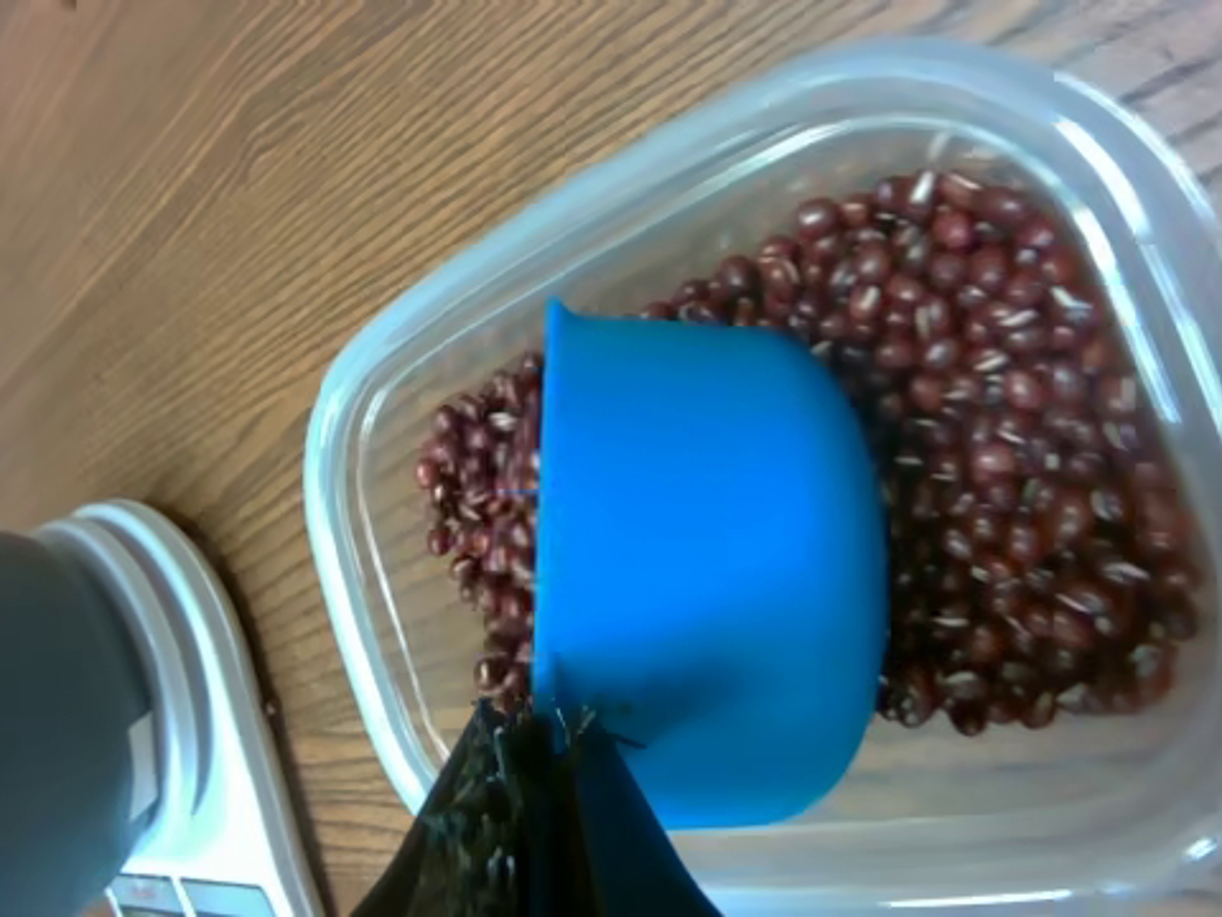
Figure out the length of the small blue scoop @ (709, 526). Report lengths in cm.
around 7.2 cm

